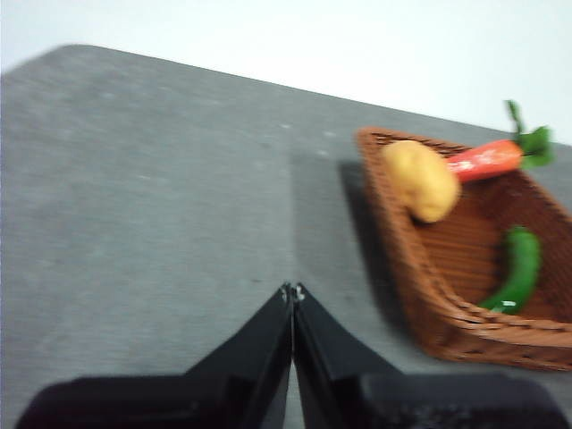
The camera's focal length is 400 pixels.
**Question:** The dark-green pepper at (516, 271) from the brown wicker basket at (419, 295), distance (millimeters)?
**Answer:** 136 millimeters

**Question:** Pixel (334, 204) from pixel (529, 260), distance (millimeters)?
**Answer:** 180 millimeters

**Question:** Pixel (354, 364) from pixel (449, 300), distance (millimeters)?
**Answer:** 169 millimeters

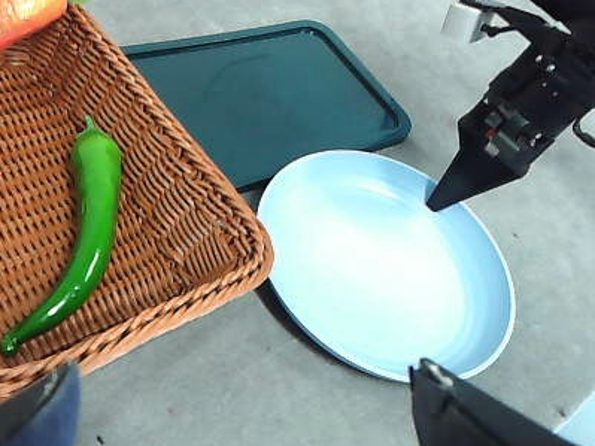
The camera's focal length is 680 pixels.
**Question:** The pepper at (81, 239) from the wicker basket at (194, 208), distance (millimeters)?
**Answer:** 74 millimeters

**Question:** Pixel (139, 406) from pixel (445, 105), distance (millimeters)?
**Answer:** 444 millimeters

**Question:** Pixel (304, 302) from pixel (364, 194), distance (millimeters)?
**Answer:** 129 millimeters

